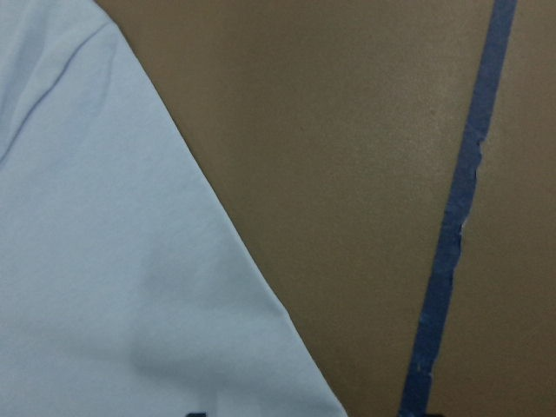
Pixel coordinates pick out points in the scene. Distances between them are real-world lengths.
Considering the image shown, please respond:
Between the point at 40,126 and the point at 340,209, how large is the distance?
15.1 centimetres

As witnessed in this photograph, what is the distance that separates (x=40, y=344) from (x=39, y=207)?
2.43 inches

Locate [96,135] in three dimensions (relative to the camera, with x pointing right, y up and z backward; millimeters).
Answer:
(-88, 35, -193)

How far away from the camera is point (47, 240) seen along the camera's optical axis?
183mm

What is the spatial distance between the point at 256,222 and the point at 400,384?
3.46 inches

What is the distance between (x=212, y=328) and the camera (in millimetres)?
169

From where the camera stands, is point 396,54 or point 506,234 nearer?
point 506,234

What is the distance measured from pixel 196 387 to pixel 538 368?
0.446 feet

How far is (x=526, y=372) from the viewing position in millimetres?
157

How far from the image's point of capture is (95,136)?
0.193 m

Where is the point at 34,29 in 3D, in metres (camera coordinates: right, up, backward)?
(-0.127, 0.093, -0.207)

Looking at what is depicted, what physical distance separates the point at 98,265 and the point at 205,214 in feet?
0.173

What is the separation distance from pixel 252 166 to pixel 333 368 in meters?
0.093

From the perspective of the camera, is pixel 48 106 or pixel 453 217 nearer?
pixel 453 217

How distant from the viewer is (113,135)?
192 millimetres

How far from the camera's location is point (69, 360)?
17.1 cm

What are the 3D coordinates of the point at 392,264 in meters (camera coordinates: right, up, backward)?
(0.048, -0.024, -0.170)

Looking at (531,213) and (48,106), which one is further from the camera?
(48,106)

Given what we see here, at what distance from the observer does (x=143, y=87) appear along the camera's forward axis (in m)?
0.196

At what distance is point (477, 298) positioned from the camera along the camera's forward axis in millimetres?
164

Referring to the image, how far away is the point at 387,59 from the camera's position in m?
0.190
